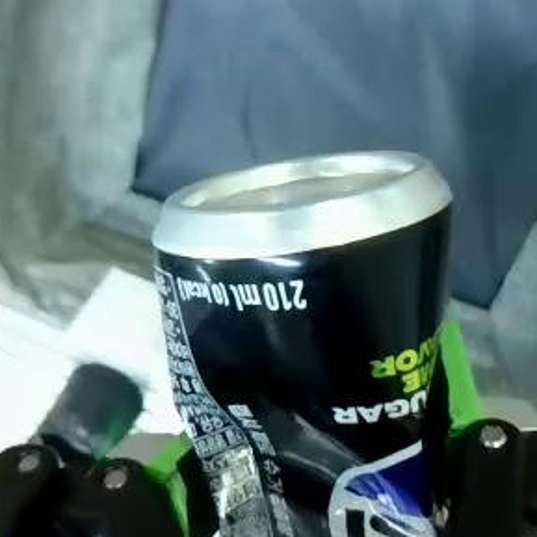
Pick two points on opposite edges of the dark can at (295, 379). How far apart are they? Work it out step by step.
Physical size ≈ 4.8 cm
Opposite edges: (171, 379), (445, 379)
Apparent size = 445 - 171 = 274 px
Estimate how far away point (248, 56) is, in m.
0.314
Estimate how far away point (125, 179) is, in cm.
34.9
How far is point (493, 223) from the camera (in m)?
0.335
